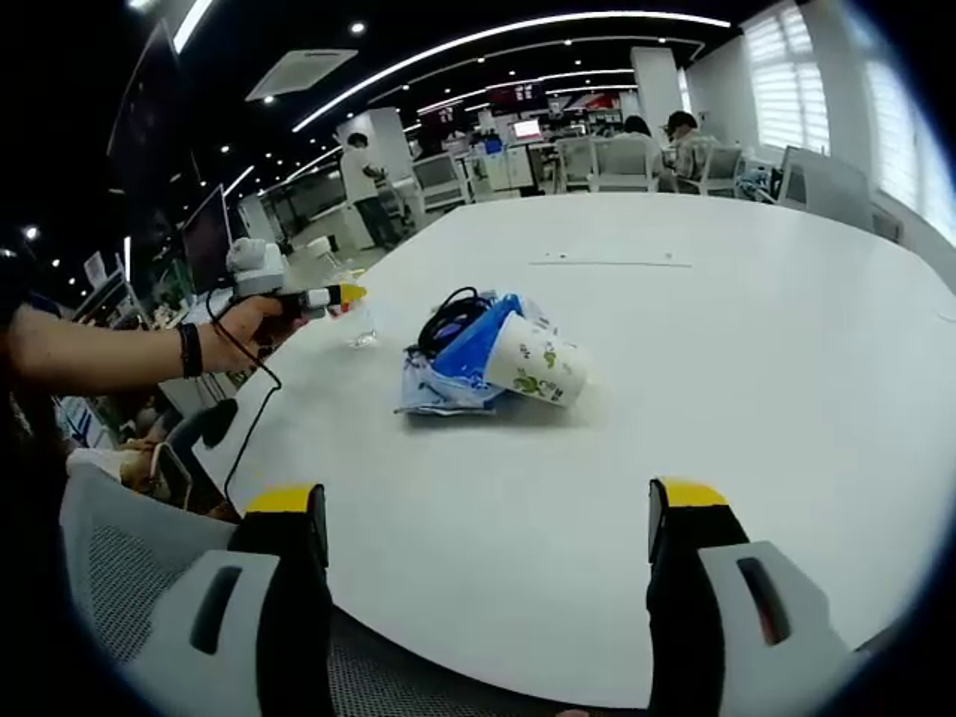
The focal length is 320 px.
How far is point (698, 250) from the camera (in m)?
0.47
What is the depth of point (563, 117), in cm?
457.1
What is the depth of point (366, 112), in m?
4.22
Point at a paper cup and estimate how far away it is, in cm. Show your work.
Location: (532, 365)
Opposite edges: (493, 345), (584, 378)
Size in pixels = sqrt((584 - 493)^2 + (378 - 345)^2) = 97 px
Real size: about 8.2 cm
Distance from the camera = focal length * real size / size in pixels = 320 * 8.2 / 97 = 27.1 cm
